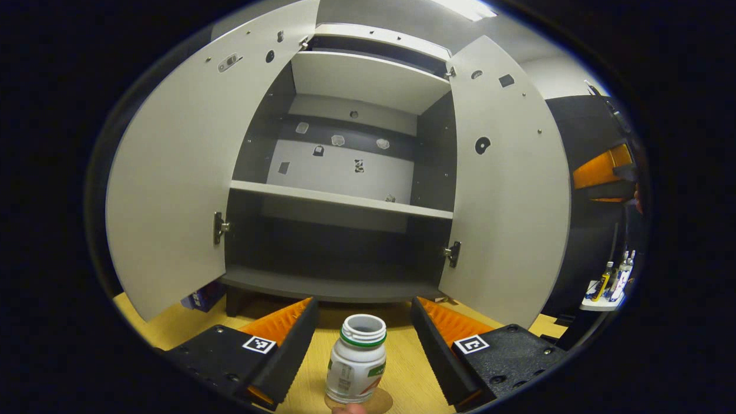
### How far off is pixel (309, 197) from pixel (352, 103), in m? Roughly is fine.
~0.50 m

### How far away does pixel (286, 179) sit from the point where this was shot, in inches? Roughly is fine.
~21 in

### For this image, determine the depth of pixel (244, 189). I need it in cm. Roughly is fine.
~28 cm

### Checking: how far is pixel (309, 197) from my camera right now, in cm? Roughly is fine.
~31 cm

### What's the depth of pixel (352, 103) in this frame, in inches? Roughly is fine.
~23 in

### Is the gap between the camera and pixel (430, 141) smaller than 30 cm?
No

